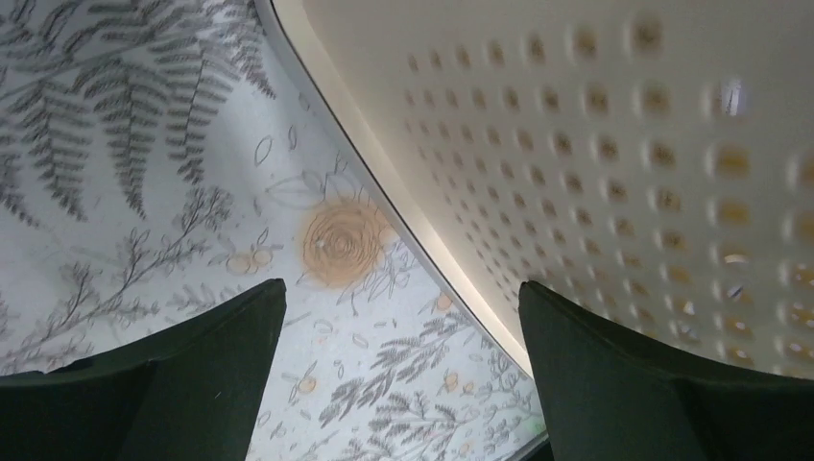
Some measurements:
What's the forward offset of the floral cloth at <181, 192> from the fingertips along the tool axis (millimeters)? That'd be 32 millimeters.
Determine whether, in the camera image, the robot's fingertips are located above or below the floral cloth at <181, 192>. In the camera image, the robot's fingertips are below the floral cloth at <181, 192>.
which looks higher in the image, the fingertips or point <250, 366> The fingertips are higher in the image.
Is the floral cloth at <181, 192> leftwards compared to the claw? Yes.
